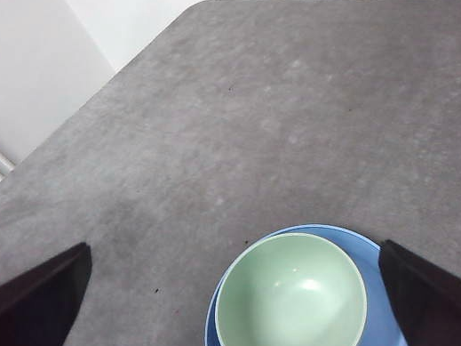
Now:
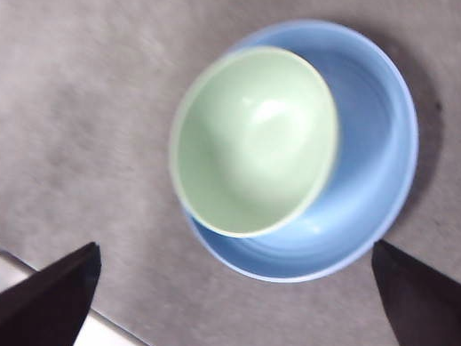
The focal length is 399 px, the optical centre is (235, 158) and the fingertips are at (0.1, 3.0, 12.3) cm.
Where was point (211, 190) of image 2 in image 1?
[239, 334]
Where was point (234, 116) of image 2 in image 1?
[273, 278]
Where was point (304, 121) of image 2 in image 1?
[332, 305]
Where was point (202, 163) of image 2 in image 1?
[236, 307]
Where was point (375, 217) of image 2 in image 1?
out of view
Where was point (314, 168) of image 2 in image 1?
out of view
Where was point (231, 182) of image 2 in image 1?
[255, 333]
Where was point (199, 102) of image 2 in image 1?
[249, 257]
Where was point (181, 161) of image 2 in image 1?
[221, 300]
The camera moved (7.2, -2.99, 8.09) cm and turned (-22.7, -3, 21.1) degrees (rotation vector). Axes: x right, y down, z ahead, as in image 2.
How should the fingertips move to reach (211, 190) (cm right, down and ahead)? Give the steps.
Same point in image 1: (239, 334)
Lens distortion: small
Without the rotation = (239, 334) rotated by (22.7, 3, -21.1) degrees = (289, 154)
Parallax in x = 289 - 211 = 78 px
Pixels from centre = 289 - 235 = 54 px
Depth = (focal length × move right - pixels from centre × move ahead) / parallax = (399 × 7.2 - 54 × 8.09) / 78 = (2872.8 - 436.86) / 78 = 2435.94 / 78 = 31.2 cm
Right of the camera = (x - centre x) × depth / focal length = (211 - 235) × 31.2 / 399 = -1.9 cm
Down from the camera = (y - centre y) × depth / focal length = (190 - 158) × 31.2 / 399 = 2.5 cm
Offset = (right, down, depth) - fingertips = (-1.9, 2.5, 31.2) - (0.1, 3.0, 12.3) = (-2.0, -0.5, 18.9) cm
Is that point where the fingertips would close? no
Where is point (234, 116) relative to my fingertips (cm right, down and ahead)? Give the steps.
Same point in image 1: (273, 278)
Lens distortion: small
Without the rotation = (273, 278) rotated by (22.7, 3, -21.1) degrees = (304, 95)
Parallax in x = 304 - 234 = 70 px
Pixels from centre = 304 - 235 = 69 px
Depth = (focal length × move right - pixels from centre × move ahead) / parallax = (399 × 7.2 - 69 × 8.09) / 70 = (2872.8 - 558.21) / 70 = 2314.59 / 70 = 33.1 cm
Right of the camera = (x - centre x) × depth / focal length = (234 - 235) × 33.1 / 399 = -0.1 cm
Down from the camera = (y - centre y) × depth / focal length = (116 - 158) × 33.1 / 399 = -3.5 cm
Offset = (right, down, depth) - fingertips = (-0.1, -3.5, 33.1) - (0.1, 3.0, 12.3) = (-0.2, -6.5, 20.8) cm
Is that point where the fingertips would close? no
